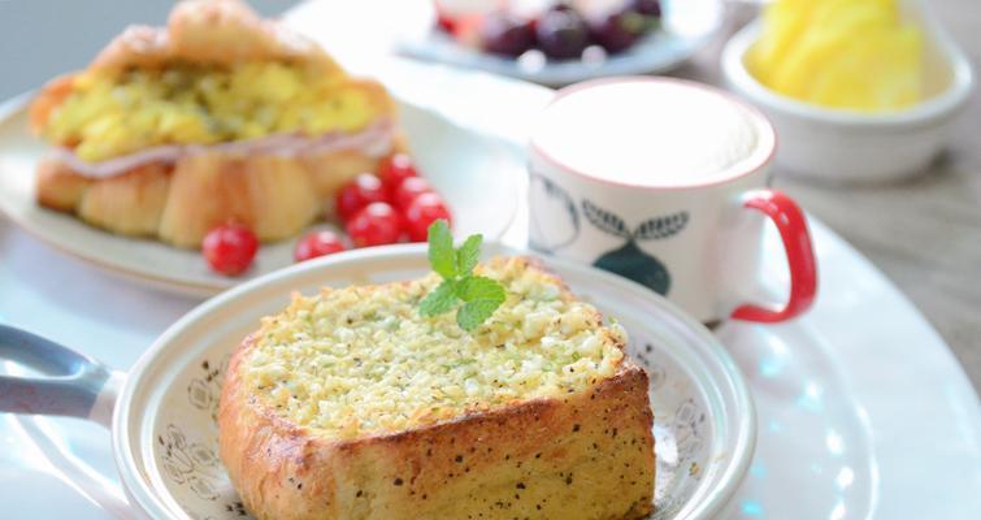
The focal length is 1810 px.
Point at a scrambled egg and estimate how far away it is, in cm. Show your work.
Location: (203, 107)
Edge pixels: (50, 120), (367, 96)
Size in pixels = sqrt((367 - 50)^2 + (120 - 96)^2) = 318 px
True size: about 12.0 cm
Distance from the camera = focal length * true size / size in pixels = 1810 * 12.0 / 318 = 68.3 cm
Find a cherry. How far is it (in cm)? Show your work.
Location: (619, 30)
Edge pixels: (593, 38), (646, 21)
Size in pixels = sqrt((646 - 593)^2 + (38 - 21)^2) = 56 px
True size: about 2.5 cm
Distance from the camera = focal length * true size / size in pixels = 1810 * 2.5 / 56 = 80.8 cm
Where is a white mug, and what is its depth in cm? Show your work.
Location: (675, 212)
Edge pixels: (534, 129), (815, 282)
Size in pixels = sqrt((815 - 534)^2 + (282 - 129)^2) = 320 px
True size: about 10.3 cm
Distance from the camera = focal length * true size / size in pixels = 1810 * 10.3 / 320 = 58.3 cm
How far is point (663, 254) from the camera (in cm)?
58.3
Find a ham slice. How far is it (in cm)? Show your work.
Location: (248, 147)
Edge pixels: (59, 160), (391, 137)
Size in pixels = sqrt((391 - 59)^2 + (160 - 137)^2) = 333 px
True size: about 12.6 cm
Distance from the camera = focal length * true size / size in pixels = 1810 * 12.6 / 333 = 68.5 cm
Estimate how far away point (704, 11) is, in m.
0.85
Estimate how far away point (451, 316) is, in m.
0.53
